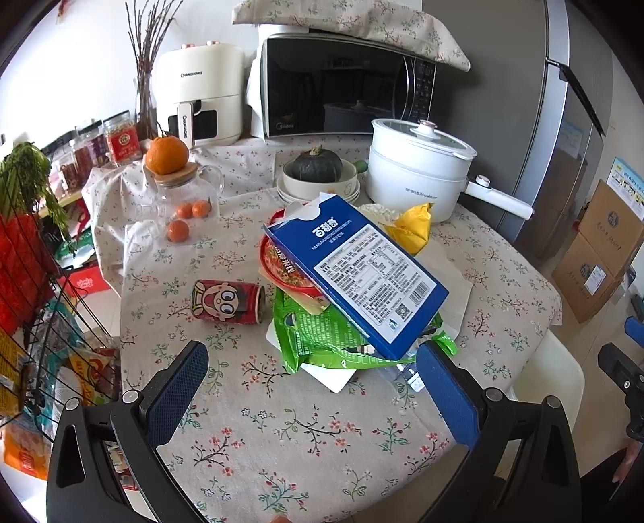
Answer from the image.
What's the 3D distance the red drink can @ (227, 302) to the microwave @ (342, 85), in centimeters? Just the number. 52.6
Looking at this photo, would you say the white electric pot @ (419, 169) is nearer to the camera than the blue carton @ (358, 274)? no
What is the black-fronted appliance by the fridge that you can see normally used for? Heating up food
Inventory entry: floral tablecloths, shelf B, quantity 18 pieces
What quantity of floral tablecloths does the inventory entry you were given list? 18 pieces
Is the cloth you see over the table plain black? No, the tablecloth is a pale colour with a pattern of small flowers and leaves.
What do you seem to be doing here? I seem to be reaching over a cluttered table with my gripper open, perhaps to pick up or tidy the items on it.
